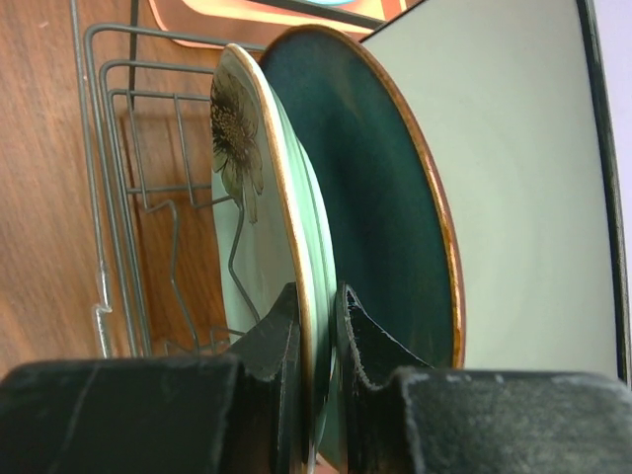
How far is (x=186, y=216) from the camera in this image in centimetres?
28.2

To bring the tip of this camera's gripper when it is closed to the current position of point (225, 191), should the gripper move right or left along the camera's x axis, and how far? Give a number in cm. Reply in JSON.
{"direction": "left", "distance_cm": 6.1}

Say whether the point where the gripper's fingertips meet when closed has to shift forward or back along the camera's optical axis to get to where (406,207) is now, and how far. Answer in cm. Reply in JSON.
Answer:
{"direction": "back", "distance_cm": 2.1}

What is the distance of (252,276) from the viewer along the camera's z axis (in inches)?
8.41

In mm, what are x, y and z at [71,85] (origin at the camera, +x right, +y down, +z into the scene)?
(-161, -101, 245)

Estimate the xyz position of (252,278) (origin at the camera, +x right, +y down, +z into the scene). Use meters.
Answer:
(-0.039, 0.020, 0.214)

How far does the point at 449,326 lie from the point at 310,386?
4.6cm

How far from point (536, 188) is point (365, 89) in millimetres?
78

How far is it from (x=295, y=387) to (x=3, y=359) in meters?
0.223

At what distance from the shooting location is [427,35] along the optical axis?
0.178 metres

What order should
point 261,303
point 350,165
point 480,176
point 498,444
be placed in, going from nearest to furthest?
point 498,444 → point 350,165 → point 480,176 → point 261,303

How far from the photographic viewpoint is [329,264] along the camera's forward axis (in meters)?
0.124

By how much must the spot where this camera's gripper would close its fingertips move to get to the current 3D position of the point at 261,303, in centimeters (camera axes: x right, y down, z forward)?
(-3.1, 1.4, 5.3)

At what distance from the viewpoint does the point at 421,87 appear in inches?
7.27

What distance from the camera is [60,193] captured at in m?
0.239

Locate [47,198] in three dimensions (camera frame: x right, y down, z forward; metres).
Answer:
(-0.169, -0.027, 0.235)

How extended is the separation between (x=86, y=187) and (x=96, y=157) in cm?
2.1

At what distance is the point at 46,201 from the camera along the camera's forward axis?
23.5 cm

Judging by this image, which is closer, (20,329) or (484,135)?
(484,135)

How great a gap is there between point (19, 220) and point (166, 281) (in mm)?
92

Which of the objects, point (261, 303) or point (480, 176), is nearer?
point (480, 176)

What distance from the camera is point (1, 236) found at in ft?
0.727

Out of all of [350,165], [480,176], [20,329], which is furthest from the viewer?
[20,329]

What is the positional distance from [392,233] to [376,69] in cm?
5.6

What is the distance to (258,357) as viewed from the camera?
78mm

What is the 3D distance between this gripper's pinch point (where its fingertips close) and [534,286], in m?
0.088

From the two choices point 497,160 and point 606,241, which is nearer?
point 606,241
